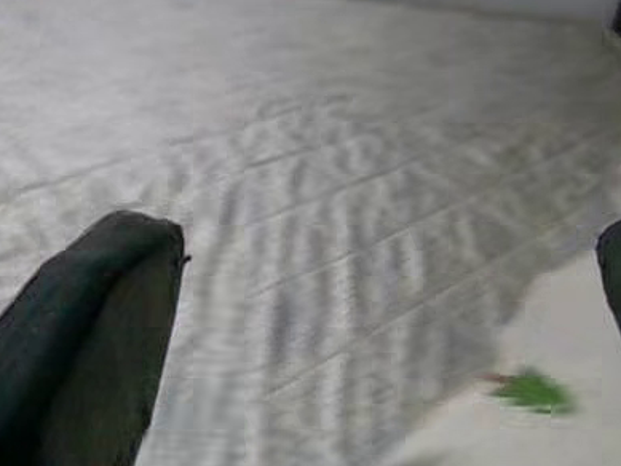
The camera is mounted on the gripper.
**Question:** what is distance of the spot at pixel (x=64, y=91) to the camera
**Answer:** 89.5 cm

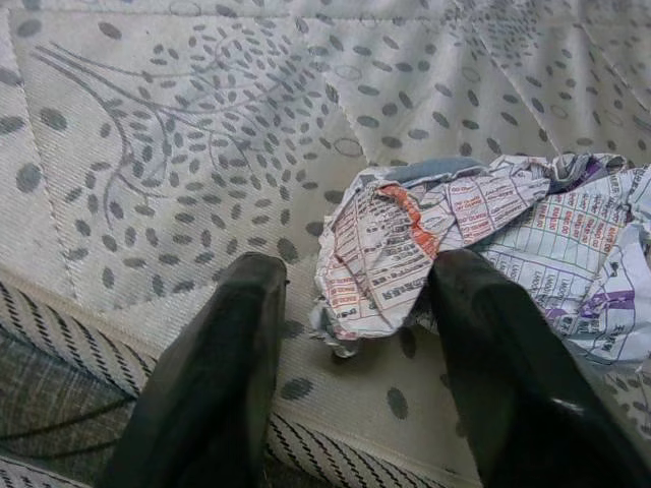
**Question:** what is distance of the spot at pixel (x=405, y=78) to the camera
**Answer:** 16.2 cm

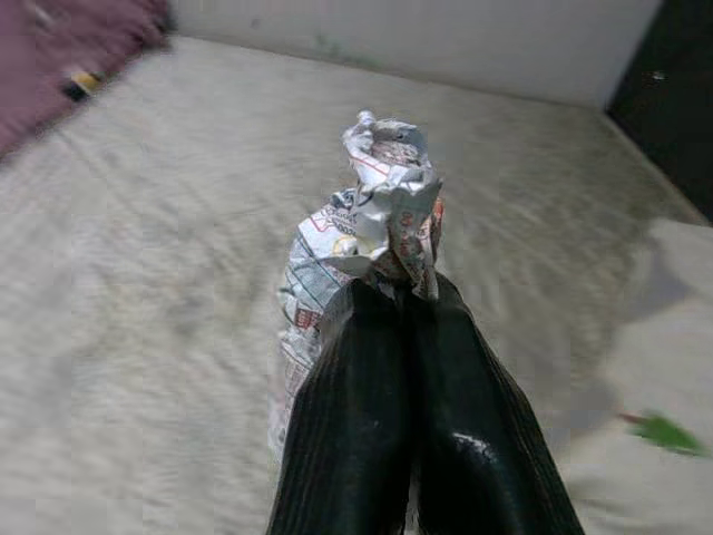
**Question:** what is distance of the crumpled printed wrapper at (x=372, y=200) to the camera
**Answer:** 7.1 cm

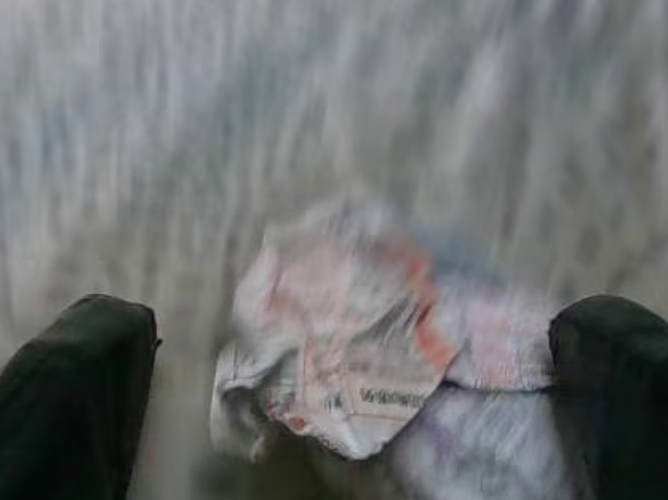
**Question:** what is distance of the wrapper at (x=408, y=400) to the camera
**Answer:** 9.5 cm

